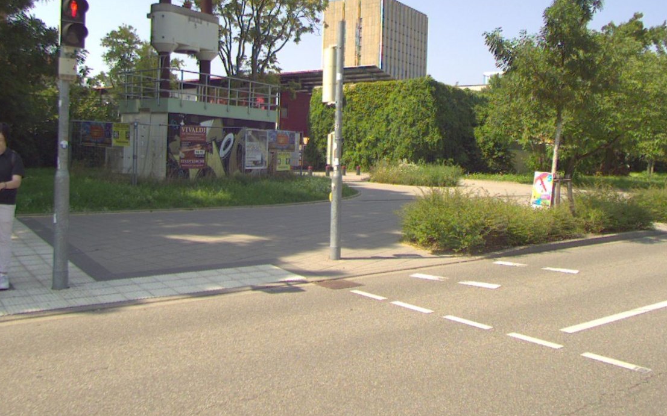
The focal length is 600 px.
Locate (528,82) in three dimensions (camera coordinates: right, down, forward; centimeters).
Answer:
(431, -270, 1356)

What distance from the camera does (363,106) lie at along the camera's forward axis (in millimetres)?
39413

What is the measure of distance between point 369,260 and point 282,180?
9971mm

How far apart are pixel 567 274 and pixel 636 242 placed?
4.41m

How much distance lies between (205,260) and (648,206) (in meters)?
14.1

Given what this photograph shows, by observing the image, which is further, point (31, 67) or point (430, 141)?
point (430, 141)

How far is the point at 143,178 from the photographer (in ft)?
52.7

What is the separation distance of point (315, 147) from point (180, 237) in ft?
101

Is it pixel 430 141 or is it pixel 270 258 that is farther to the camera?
pixel 430 141

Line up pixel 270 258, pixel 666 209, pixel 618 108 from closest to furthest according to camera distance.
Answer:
pixel 270 258
pixel 666 209
pixel 618 108

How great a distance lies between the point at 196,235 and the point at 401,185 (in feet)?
52.3

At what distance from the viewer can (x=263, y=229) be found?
37.1 feet

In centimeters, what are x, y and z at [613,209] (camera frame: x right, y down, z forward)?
(604, 0, 1358)

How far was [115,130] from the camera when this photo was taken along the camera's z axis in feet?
53.2

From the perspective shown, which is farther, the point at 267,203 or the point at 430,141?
the point at 430,141

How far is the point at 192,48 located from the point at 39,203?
565 inches

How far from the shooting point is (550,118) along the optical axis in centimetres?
3056

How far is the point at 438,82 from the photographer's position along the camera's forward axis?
125ft

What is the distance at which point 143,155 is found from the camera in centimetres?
1807

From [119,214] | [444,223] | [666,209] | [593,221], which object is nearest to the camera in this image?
[444,223]

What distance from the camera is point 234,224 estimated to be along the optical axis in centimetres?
1164

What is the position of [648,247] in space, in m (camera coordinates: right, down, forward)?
(5.74, 0.68, 11.54)

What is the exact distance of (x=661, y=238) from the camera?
43.2ft
